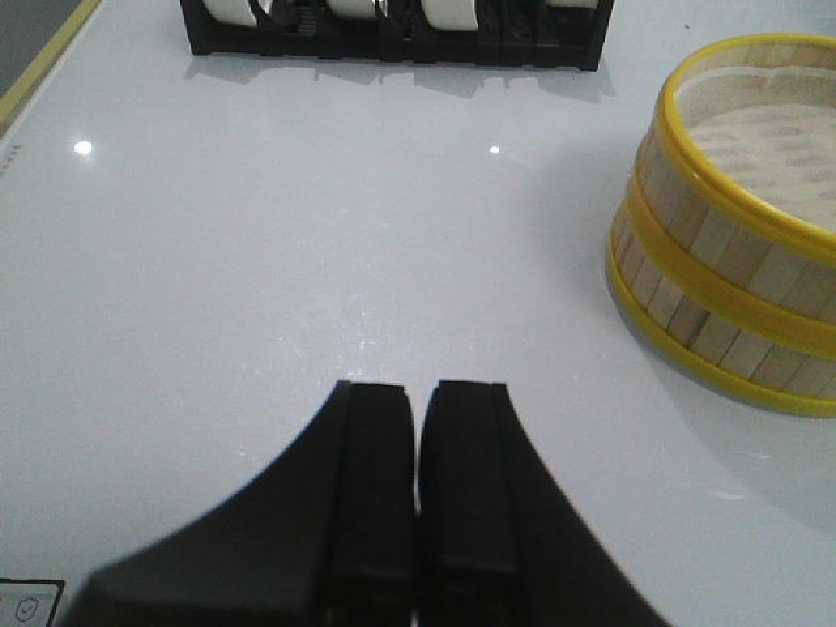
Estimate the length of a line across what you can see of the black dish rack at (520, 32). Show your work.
Physical size ≈ 40.1 cm
Opposite edges: (188, 35), (605, 35)
Size in the image = 605 − 188 = 417 px
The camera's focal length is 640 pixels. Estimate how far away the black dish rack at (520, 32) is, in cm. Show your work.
Depth = focal length × physical size / size in the image = 640 × 40.1 / 417 = 61.5 cm
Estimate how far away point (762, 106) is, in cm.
43.8
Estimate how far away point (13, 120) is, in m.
0.57
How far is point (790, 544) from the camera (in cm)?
33.2
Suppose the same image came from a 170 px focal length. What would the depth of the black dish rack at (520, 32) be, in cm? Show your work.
Depth = focal length × physical size / size in the image = 170 × 40.1 / 417 = 16.3 cm
